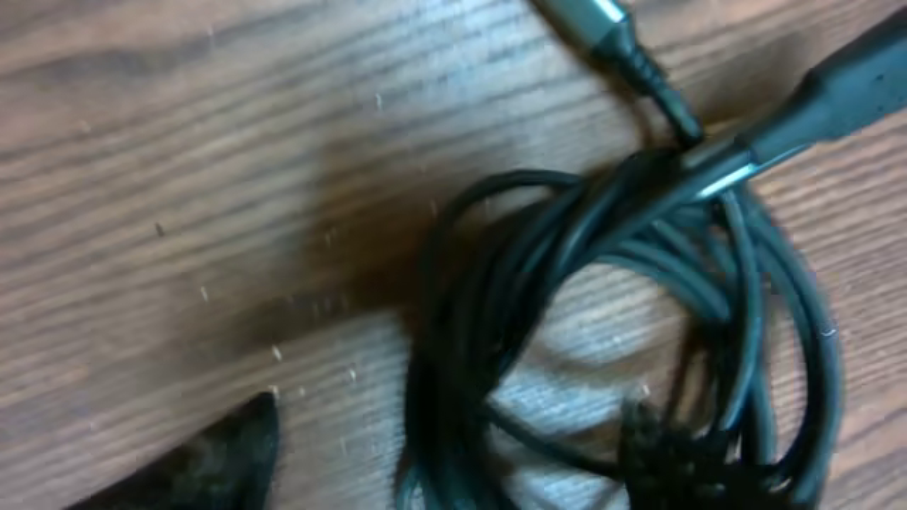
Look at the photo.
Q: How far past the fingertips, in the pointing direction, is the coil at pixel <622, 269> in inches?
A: 1.3 inches
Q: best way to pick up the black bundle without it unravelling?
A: Pinch several strands together where they're bunched tightly, rather than pulling on a loose end.
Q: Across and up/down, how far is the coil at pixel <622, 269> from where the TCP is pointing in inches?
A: right by 1.7 inches, up by 0.7 inches
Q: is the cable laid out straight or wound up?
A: It's wound up into a loose bundle of loops, with its ends sticking out.
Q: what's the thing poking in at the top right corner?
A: It's a dark connector end with a tapered sleeve, attached to a black cable.
